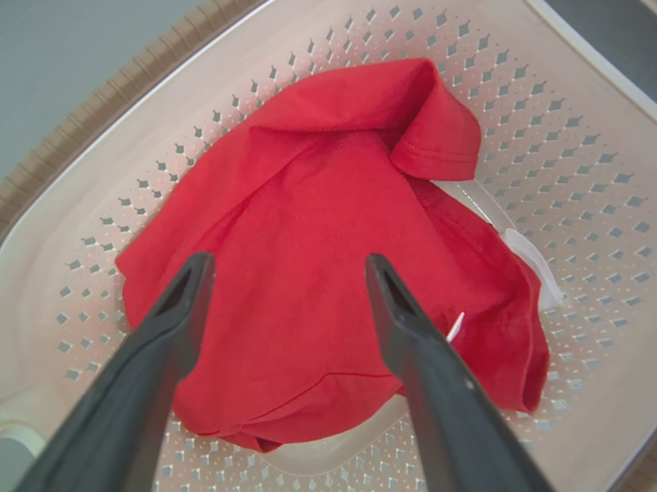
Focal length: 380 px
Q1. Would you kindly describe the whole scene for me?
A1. The view looks down into a pale, perforated plastic basket with a crumpled red piece of fabric inside, which has a small white tag-like piece at its edge. Two dark gripper fingers reach in from the bottom of the view. Parts of a grey-green surface show outside the basket.

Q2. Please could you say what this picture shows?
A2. It shows a red cloth item lying in a whitish plastic basket, with two dark gripper fingers in front of it.

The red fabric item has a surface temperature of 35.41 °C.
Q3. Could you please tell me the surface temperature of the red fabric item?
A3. 35.41 °C

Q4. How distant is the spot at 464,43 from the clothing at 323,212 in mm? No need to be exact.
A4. About 114 mm.

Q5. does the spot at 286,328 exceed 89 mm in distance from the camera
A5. Yes.

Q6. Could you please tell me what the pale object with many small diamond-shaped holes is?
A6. It is a plastic basket with perforated sides.

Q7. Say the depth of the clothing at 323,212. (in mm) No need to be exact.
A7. About 212 mm.

